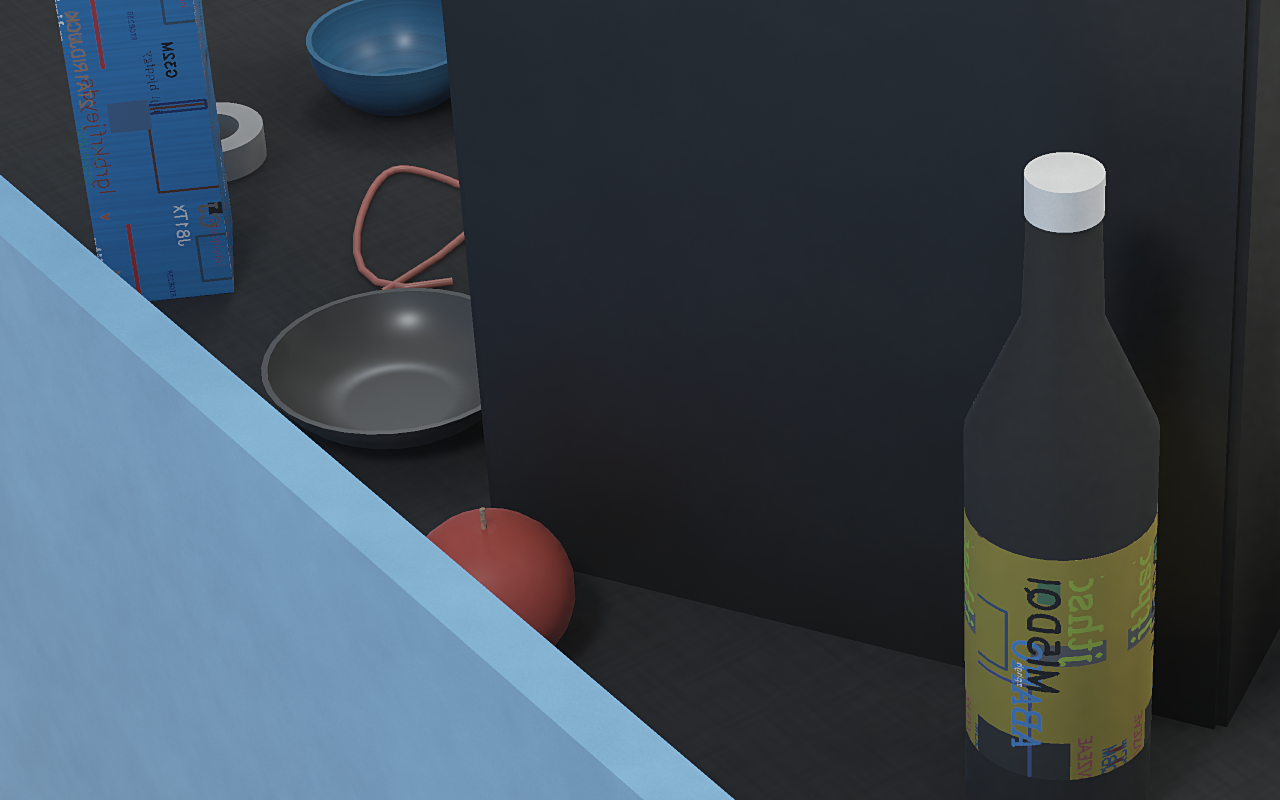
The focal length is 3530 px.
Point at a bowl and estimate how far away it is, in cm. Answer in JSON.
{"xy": [379, 368], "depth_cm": 176.9}
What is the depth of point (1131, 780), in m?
1.44
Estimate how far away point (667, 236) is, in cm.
149.4
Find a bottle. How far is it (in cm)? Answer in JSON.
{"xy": [1060, 525], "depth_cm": 135.1}
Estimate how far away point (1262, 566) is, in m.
1.50
